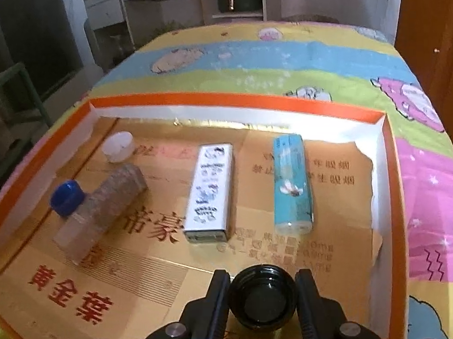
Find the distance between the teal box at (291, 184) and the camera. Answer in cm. 17.0 centimeters
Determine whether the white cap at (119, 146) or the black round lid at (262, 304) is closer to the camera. the black round lid
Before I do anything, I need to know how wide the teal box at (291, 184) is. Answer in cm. 2.3 centimeters
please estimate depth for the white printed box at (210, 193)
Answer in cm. 16.8 centimeters
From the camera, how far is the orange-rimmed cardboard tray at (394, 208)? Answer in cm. 14.4 centimeters
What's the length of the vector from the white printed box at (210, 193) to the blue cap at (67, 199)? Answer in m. 0.121 meters
